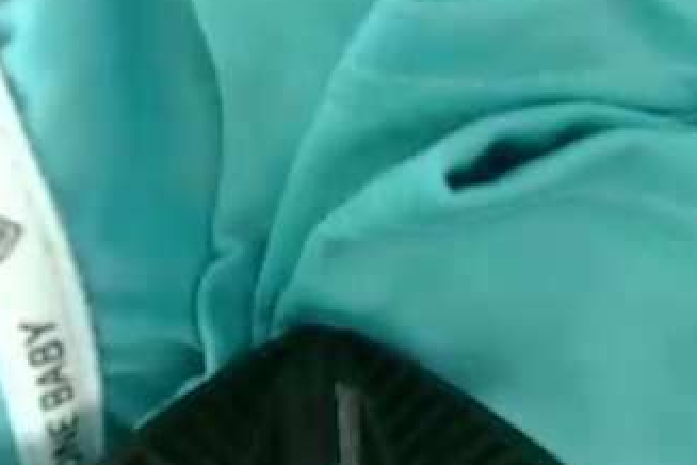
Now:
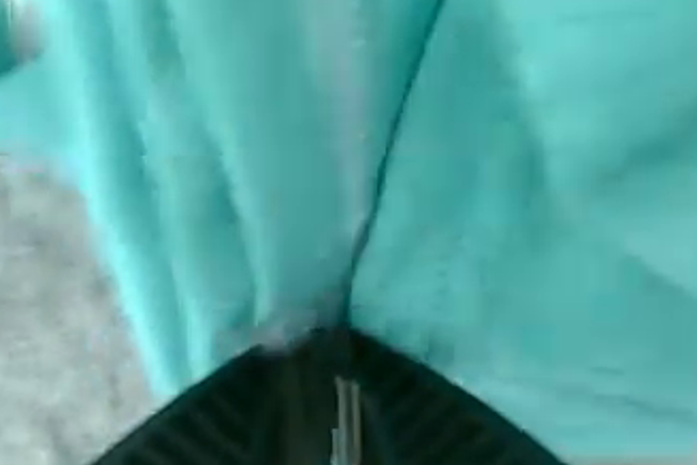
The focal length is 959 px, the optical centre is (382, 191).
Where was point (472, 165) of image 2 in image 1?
out of view
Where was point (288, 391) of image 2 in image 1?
on the gripper
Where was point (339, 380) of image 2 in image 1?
on the gripper
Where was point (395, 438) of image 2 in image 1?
on the gripper
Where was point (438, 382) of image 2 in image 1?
on the gripper
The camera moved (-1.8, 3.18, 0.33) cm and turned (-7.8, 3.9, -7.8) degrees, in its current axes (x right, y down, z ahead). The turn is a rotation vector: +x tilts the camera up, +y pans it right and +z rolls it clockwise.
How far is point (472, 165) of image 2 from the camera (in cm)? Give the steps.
Match in image 1: out of view, so can't triangulate
Estimated depth ≈ 12.3 cm
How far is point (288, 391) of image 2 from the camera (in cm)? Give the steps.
Match in image 1: it moves with the camera, so can't triangulate
Estimated depth ≈ 12.0 cm
